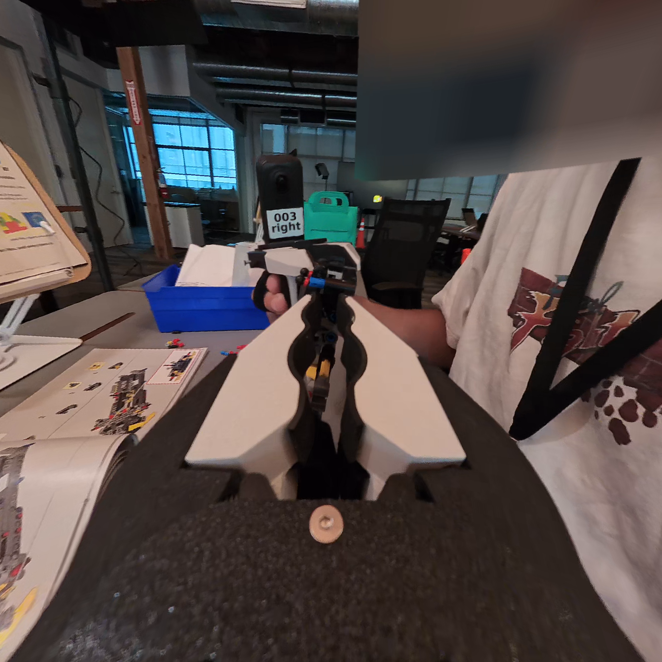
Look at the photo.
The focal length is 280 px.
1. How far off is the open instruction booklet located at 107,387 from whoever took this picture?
Roughly 40.6 cm.
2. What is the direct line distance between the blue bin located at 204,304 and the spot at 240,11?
Roughly 375.3 cm.
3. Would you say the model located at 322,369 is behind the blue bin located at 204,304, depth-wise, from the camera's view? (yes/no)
No.
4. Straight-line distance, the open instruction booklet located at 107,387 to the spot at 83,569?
Roughly 46.0 cm.
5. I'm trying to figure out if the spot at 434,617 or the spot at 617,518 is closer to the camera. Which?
The spot at 434,617.
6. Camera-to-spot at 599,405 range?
Roughly 19.9 cm.
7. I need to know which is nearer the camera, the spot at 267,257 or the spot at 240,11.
The spot at 267,257.
